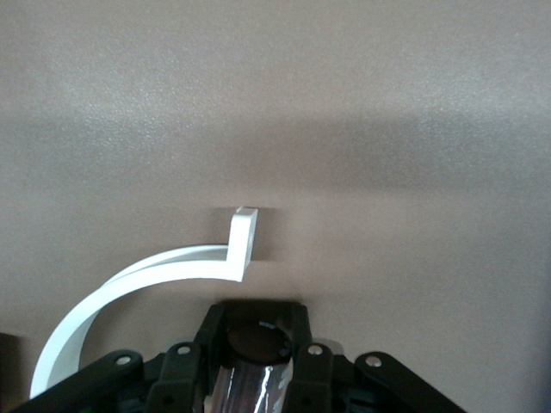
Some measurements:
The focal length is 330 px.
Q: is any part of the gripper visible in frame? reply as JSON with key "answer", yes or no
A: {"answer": "yes"}
Q: Would you say the point at <191, 28> lies more than 20 cm from where the camera is? Answer yes or no.
A: no
Q: If you measured from the camera, how much farther would the point at <243, 285> be than the white curved strip located at <172, 271>?
A: The point at <243, 285> is farther from the camera than the white curved strip located at <172, 271> by 2.7 cm.
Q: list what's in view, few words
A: white curved piece, black gripper, plain greyish-beige surface
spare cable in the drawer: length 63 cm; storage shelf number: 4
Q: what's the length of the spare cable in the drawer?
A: The spare cable in the drawer is 63 cm long.
Q: how far past the point located at <250, 387> is the point at <368, 321>, depth-wise
A: The distance from the camera to the point at <368, 321> exceeds that to the point located at <250, 387> by 3.1 cm.
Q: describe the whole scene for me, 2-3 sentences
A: A white curved piece with an upturned end sits against a plain greyish-beige surface. The black gripper, with visible screws and a shiny cylindrical part in the middle, comes in from the bottom edge. The rest of the surface is bare, with soft shadows and a faint sheen.
